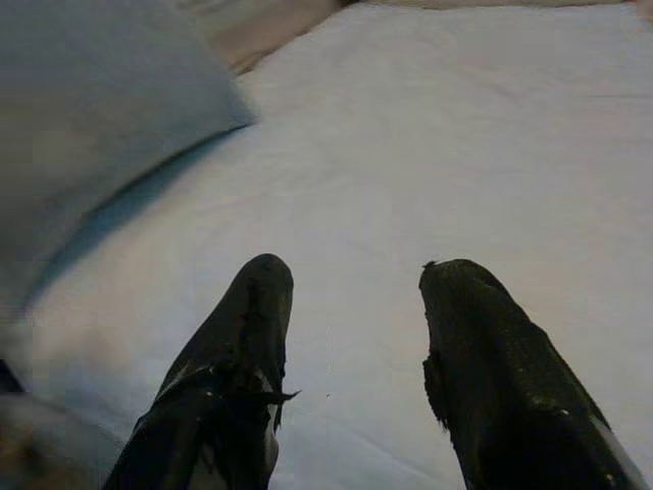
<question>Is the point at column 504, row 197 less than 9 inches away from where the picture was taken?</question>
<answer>No.</answer>
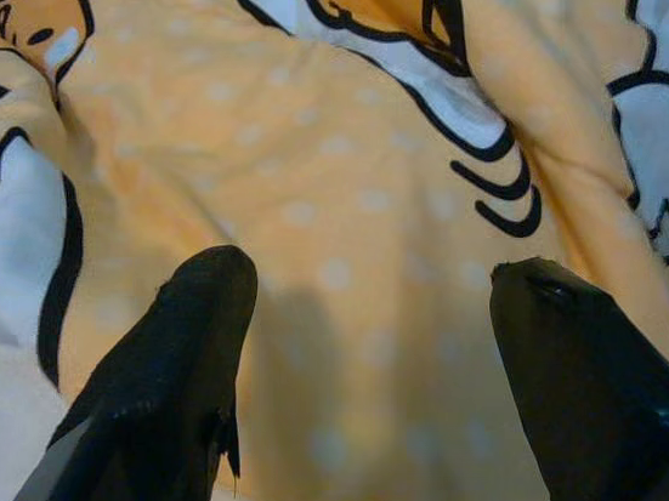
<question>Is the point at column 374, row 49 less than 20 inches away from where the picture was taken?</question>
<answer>Yes.</answer>
